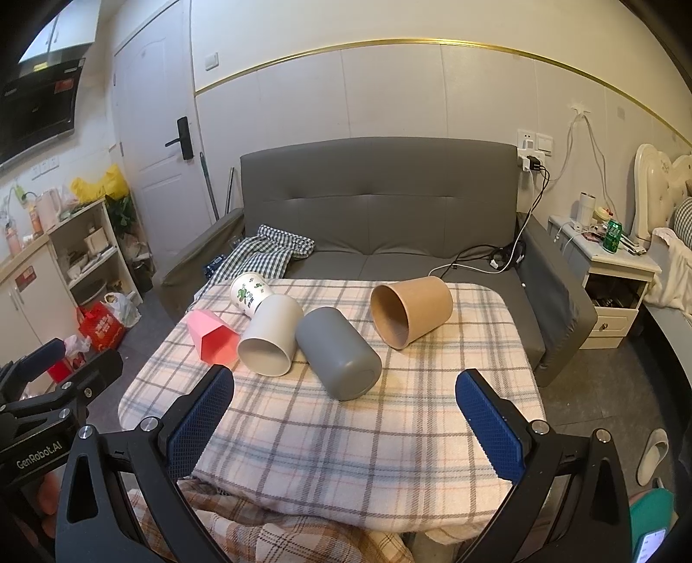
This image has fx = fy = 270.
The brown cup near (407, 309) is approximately 7.4 cm in width.
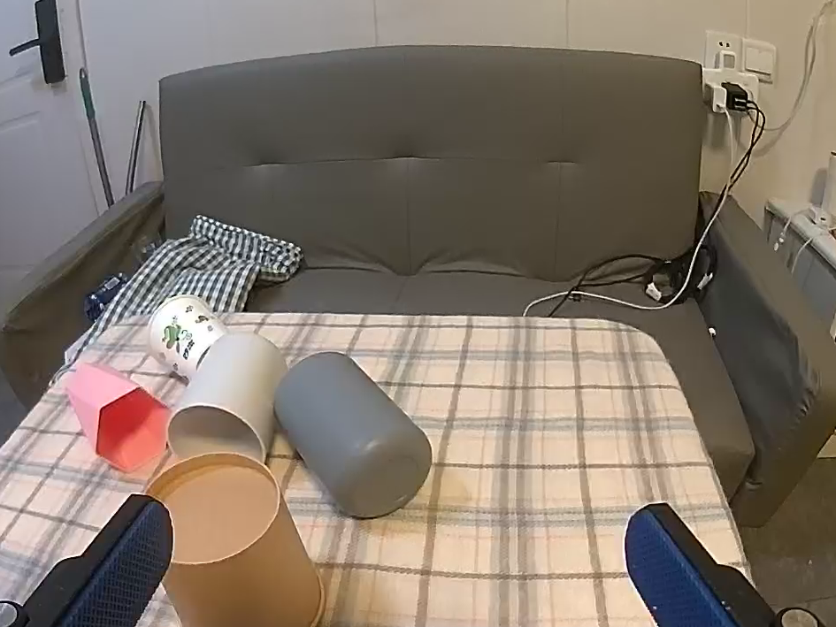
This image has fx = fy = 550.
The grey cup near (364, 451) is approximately 6.7 cm in width.
